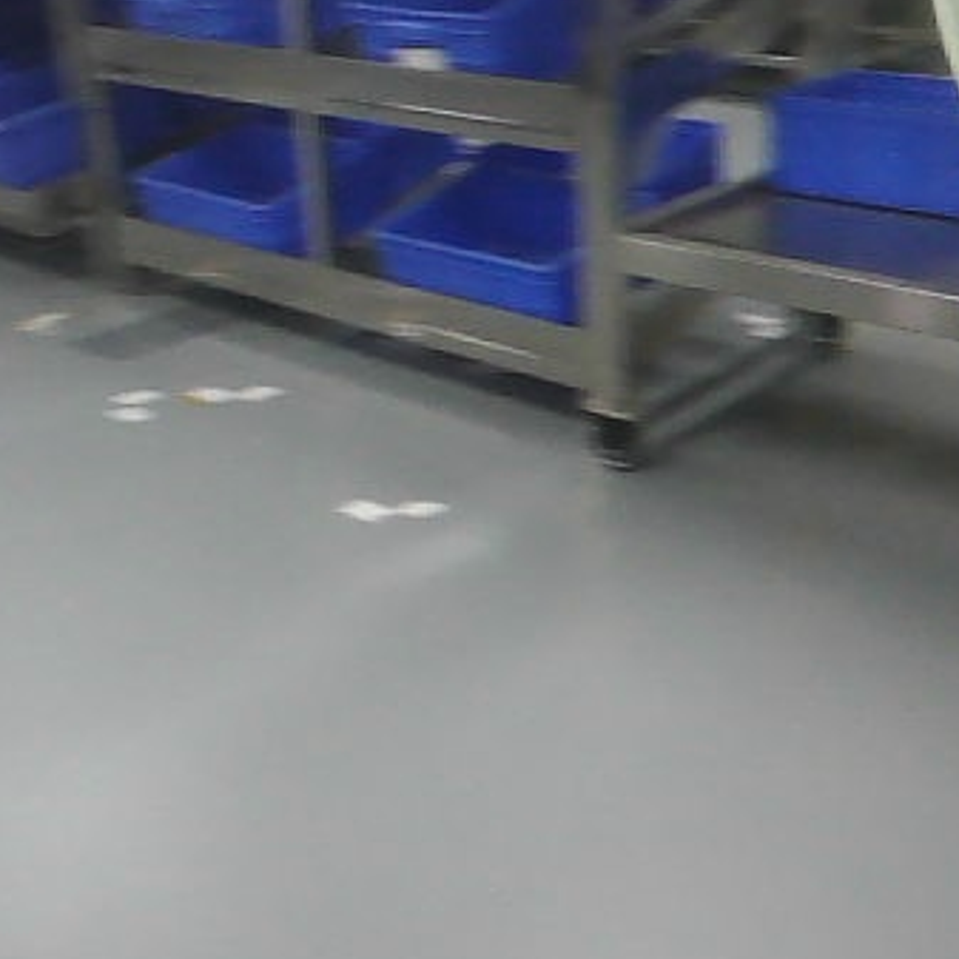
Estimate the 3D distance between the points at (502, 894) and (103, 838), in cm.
42.0
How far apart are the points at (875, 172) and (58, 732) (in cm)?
150.8
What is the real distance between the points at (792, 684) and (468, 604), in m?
0.448
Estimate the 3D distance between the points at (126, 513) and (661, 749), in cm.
102.7
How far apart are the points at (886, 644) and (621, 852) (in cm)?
53.5
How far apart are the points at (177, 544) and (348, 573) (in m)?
0.263
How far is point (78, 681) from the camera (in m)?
1.752
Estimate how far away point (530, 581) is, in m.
1.933
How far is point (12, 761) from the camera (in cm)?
158.9
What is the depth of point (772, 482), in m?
2.231
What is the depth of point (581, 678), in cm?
170.4
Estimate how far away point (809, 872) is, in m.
1.384
